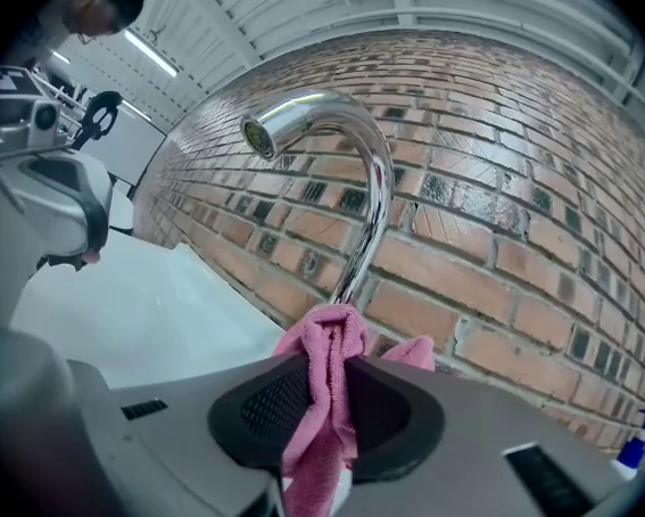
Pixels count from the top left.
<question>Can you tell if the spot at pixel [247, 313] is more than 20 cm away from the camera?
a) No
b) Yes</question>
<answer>b</answer>
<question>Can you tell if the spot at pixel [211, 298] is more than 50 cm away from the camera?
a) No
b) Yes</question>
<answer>a</answer>
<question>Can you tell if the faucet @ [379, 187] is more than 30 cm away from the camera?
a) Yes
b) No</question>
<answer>b</answer>
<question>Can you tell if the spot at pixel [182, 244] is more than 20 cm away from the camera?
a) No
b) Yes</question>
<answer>b</answer>
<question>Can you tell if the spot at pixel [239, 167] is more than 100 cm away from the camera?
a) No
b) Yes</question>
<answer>a</answer>
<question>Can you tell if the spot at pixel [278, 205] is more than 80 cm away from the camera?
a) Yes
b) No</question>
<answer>b</answer>
